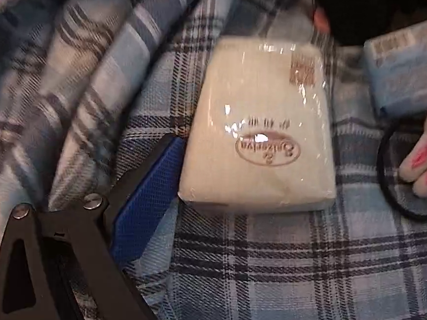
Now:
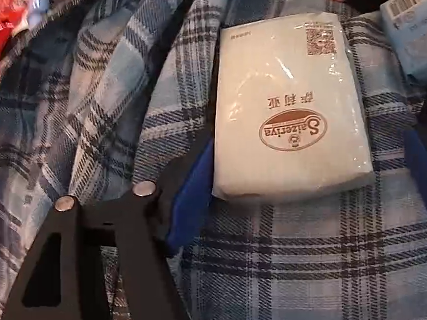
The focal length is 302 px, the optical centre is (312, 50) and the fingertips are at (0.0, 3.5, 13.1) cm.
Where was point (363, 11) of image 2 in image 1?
[346, 43]
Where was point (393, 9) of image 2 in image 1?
[377, 48]
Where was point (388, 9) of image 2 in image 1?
[372, 47]
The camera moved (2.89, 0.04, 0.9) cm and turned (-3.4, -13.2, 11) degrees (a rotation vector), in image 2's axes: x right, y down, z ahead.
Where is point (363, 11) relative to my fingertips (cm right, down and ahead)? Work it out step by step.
Match in image 1: (346, 43)
Lens distortion: small
Corrected for the turn = (346, 43) rotated by (3.4, 13.2, -11) degrees = (416, 10)
Parallax in x = 416 - 363 = 53 px
Pixels from centre = 416 - 312 = 104 px
Depth = (focal length * move right - pixels from centre * move ahead) / parallax = (302 * 2.89 - 104 * 0.9) / 53 = (872.78 - 93.6) / 53 = 779.18 / 53 = 14.7 cm
Right of the camera = (x - centre x) * depth / focal length = (363 - 312) * 14.7 / 302 = 2.5 cm
Down from the camera = (y - centre y) * depth / focal length = (11 - 50) * 14.7 / 302 = -1.9 cm
From the fingertips = (right, down, depth) - fingertips = (2.5, -1.9, 14.7) - (0.0, 3.5, 13.1) = (2.5, -5.4, 1.6) cm
Between the fingers? no
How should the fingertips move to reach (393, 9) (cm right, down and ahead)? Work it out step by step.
Match in image 1: (377, 48)
Lens distortion: small
Corrected for the turn = (377, 48) rotated by (3.4, 13.2, -11) degrees = (451, 9)
Parallax in x = 451 - 393 = 58 px
Pixels from centre = 451 - 312 = 139 px
Depth = (focal length * move right - pixels from centre * move ahead) / parallax = (302 * 2.89 - 139 * 0.9) / 58 = (872.78 - 125.1) / 58 = 747.68 / 58 = 12.9 cm
Right of the camera = (x - centre x) * depth / focal length = (393 - 312) * 12.9 / 302 = 3.5 cm
Down from the camera = (y - centre y) * depth / focal length = (9 - 50) * 12.9 / 302 = -1.8 cm
From the fingertips = (right, down, depth) - fingertips = (3.5, -1.8, 12.9) - (0.0, 3.5, 13.1) = (3.5, -5.3, -0.2) cm
Between the fingers? no
